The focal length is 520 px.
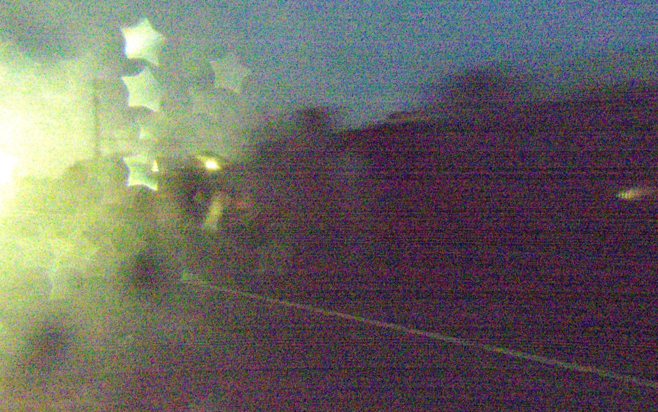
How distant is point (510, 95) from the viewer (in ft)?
22.1

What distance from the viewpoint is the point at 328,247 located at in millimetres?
8435

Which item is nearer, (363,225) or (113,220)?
(363,225)

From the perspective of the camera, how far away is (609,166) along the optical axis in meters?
5.61

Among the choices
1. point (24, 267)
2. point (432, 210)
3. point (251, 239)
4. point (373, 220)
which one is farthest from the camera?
point (24, 267)

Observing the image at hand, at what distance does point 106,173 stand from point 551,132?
15204 millimetres

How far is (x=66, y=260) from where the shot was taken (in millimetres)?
13103

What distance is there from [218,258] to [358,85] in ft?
16.3

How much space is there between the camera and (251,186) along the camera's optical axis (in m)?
10.6

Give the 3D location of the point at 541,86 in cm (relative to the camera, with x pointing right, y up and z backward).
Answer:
(263, 144, -619)

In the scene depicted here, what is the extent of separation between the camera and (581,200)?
5.77m

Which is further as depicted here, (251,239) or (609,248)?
(251,239)

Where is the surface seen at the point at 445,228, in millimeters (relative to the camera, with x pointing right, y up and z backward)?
(1640, -310, -7204)

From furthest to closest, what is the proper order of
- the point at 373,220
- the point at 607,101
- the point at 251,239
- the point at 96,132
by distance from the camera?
1. the point at 96,132
2. the point at 251,239
3. the point at 373,220
4. the point at 607,101

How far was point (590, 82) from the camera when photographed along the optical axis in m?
5.95

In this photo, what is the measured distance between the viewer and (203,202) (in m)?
13.4

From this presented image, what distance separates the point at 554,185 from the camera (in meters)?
6.02

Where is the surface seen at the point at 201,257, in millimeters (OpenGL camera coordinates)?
(-2784, -1101, -11998)

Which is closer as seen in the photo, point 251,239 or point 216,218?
point 251,239

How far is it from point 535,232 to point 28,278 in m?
8.89

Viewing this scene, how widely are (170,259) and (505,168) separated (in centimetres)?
835

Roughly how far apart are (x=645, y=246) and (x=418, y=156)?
3.20 meters

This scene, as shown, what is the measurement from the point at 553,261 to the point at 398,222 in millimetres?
2644
